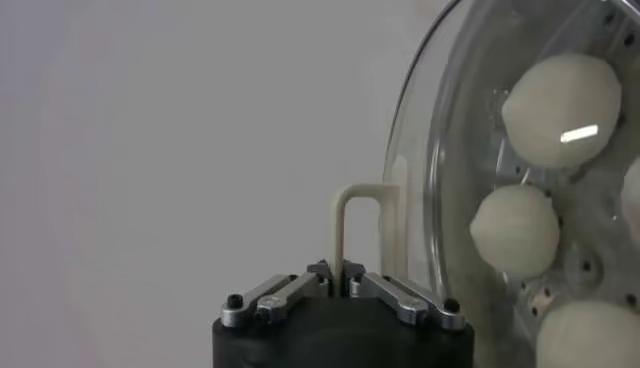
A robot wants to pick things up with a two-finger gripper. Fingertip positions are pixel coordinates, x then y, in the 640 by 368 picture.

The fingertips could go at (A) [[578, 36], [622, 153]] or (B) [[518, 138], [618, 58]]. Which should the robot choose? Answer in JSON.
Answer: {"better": "B", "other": "slips"}

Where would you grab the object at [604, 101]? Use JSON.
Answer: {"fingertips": [[539, 171], [587, 48]]}

